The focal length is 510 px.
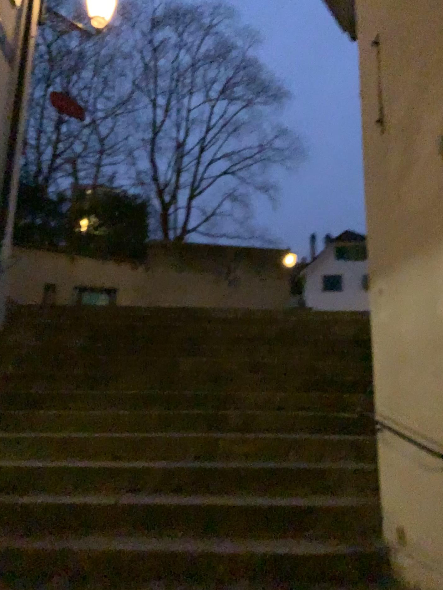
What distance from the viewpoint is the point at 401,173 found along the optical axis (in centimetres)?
283

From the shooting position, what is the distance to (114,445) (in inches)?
153

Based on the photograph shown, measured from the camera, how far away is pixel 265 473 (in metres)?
3.66

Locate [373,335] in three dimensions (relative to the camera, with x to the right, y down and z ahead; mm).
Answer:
(901, 241, 3011)

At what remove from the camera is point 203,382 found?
499 centimetres

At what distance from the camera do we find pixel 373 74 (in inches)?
130

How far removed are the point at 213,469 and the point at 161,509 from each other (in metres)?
0.56

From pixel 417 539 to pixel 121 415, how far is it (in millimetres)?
2575

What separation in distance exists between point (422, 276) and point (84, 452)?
2.69 m

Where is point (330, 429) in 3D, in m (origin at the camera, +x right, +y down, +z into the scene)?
(0.91, 1.12, 4.22)

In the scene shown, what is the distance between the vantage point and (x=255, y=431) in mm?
4158

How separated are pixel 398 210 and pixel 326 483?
76.4 inches

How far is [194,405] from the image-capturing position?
4512 millimetres

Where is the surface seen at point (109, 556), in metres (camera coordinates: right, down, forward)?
(-0.61, 1.44, 2.80)

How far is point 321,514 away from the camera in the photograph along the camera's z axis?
10.8 feet

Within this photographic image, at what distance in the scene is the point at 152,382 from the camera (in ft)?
16.2

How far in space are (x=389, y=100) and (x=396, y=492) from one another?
2261 mm

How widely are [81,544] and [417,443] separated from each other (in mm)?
1936
